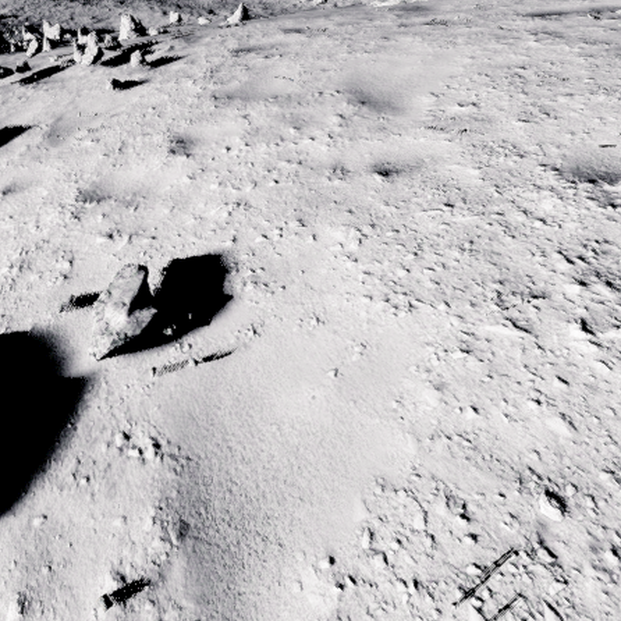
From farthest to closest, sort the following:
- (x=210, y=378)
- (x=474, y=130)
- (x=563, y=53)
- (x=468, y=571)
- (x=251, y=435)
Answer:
1. (x=563, y=53)
2. (x=474, y=130)
3. (x=210, y=378)
4. (x=251, y=435)
5. (x=468, y=571)

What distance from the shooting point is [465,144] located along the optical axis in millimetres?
3635

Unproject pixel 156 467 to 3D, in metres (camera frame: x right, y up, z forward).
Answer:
(-0.76, -0.77, 2.13)

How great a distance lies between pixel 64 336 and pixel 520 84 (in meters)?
4.34

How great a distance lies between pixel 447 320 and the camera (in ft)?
8.07

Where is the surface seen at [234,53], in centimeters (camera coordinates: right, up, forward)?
(-121, 402, 686)

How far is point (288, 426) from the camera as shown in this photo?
2178mm

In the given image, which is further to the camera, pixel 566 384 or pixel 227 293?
pixel 227 293

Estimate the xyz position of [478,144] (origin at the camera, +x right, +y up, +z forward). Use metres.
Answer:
(1.29, 1.30, 3.60)

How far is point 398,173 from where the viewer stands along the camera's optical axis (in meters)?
3.53

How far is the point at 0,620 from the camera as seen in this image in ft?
5.84

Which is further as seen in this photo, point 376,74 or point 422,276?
point 376,74

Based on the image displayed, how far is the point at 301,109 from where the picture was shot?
185 inches

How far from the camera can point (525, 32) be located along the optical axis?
5307mm

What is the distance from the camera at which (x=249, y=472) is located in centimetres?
205

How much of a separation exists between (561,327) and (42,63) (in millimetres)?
12125

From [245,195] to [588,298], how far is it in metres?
2.52

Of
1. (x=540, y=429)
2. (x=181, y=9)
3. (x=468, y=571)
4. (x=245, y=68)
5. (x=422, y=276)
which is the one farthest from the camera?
(x=181, y=9)

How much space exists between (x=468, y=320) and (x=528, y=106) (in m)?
2.44

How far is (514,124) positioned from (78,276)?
3.66 meters

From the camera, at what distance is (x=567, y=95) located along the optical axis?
385 centimetres

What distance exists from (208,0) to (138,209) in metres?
54.1
